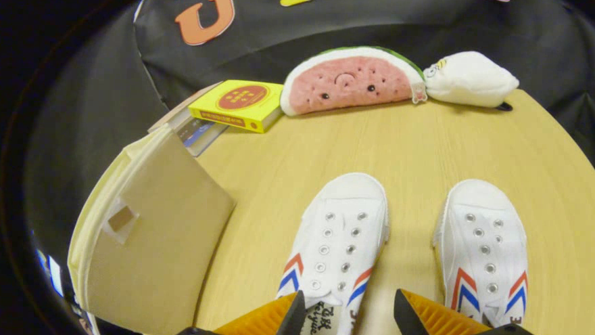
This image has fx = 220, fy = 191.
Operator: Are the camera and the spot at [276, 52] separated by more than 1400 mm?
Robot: No.
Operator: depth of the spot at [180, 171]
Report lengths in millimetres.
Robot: Approx. 237 mm.
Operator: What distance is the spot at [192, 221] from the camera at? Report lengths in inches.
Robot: Approx. 10 in.
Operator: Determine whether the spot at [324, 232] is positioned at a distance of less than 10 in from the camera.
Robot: Yes.
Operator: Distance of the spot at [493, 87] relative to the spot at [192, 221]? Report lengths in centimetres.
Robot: Approx. 53 cm.
